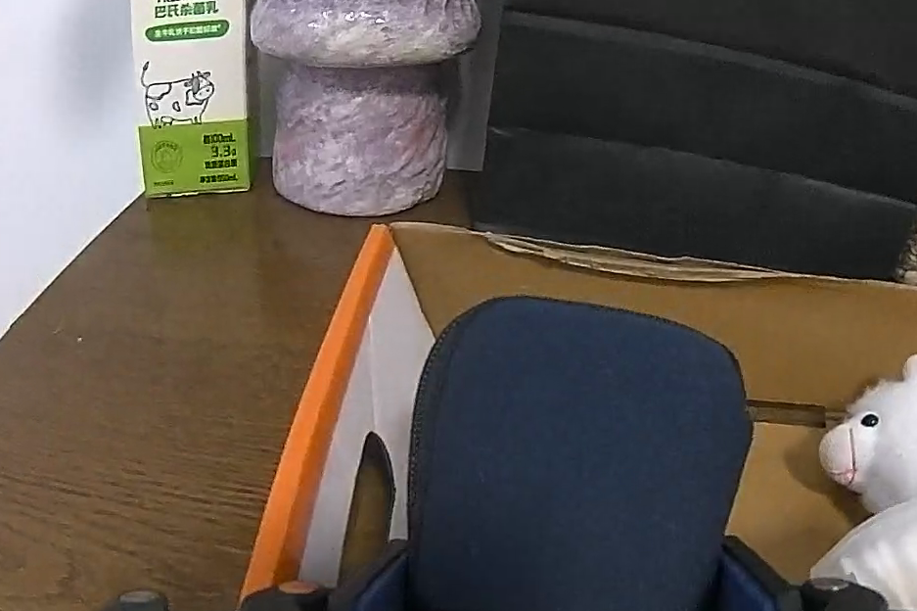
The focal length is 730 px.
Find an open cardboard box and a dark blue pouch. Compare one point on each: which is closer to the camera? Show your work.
Open cardboard box: pixel (339, 384), depth: about 18.3 cm
Dark blue pouch: pixel (577, 460), depth: about 13.7 cm
Compare the depths: 13.7 < 18.3
Closer: dark blue pouch
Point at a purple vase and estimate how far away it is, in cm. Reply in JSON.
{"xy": [368, 2], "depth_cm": 32.5}
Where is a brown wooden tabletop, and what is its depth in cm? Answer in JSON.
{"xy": [82, 423], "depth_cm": 24.9}
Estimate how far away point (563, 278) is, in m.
0.270
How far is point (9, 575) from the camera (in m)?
0.187
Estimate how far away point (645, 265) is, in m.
0.268
